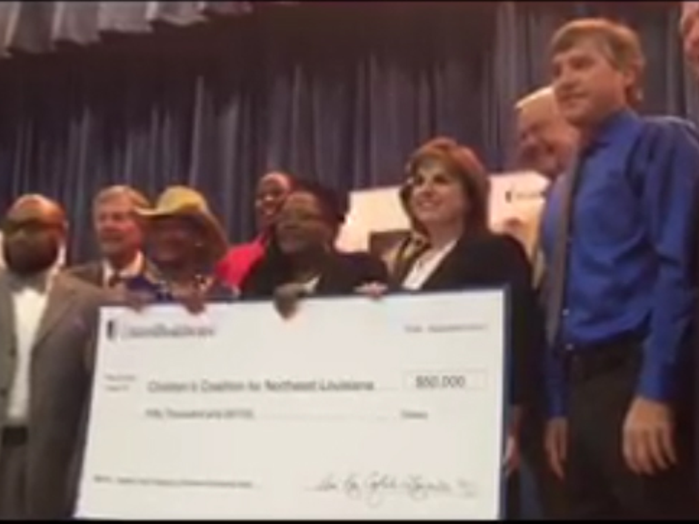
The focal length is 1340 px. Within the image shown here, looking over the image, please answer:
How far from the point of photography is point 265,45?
2.72 meters

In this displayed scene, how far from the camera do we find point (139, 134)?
2.26m

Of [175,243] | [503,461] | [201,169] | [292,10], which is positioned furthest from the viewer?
[292,10]

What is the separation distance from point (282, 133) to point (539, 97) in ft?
2.62

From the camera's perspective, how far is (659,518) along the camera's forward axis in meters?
1.52

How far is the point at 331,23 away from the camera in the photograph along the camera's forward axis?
9.73ft

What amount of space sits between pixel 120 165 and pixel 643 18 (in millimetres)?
1380

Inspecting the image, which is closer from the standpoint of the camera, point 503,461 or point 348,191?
point 503,461

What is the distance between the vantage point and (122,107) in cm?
227

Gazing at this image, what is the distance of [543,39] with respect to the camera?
307 cm

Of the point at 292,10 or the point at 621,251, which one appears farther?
the point at 292,10

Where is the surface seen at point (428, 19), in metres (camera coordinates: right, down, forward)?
(0.18, -0.55, 3.05)

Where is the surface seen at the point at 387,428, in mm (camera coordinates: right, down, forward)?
(45, 197, 1589)

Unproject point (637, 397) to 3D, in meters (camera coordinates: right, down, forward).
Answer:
(0.33, 0.16, 1.54)

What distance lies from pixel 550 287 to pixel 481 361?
0.54 ft

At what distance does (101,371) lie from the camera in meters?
1.78

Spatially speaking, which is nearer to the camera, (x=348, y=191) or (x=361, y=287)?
(x=361, y=287)

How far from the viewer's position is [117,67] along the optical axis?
2.38 metres

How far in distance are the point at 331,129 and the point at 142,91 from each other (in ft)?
2.04

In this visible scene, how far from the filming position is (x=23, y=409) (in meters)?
1.82

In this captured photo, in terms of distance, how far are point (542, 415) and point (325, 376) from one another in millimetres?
279

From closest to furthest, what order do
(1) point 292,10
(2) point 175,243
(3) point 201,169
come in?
(2) point 175,243, (3) point 201,169, (1) point 292,10

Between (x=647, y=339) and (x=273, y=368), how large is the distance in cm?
46
